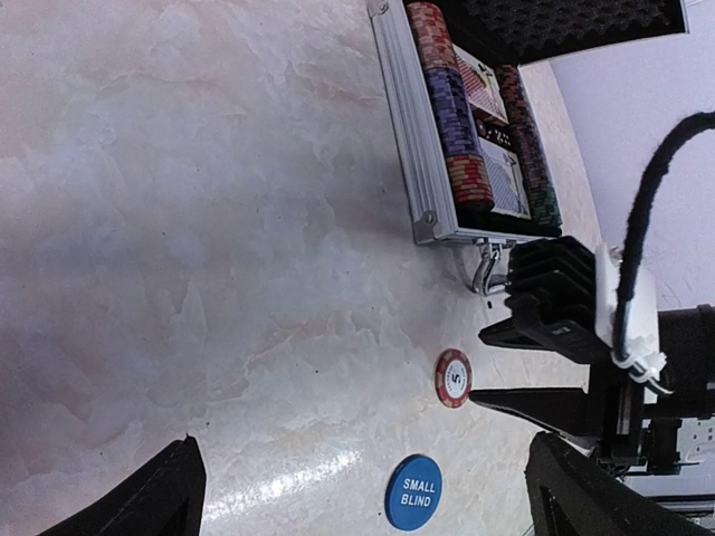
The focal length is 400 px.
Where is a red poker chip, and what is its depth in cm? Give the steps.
Location: (453, 374)
Edge pixels: (453, 348), (453, 408)
Span in the image = 408 − 348 = 60 px
Physical span ≈ 4.0 cm
Distance = focal length × physical span ÷ span in the image = 400 × 4.0 ÷ 60 = 26.7 cm
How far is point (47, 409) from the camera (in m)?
0.104
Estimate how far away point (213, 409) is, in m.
0.149
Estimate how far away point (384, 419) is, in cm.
21.0
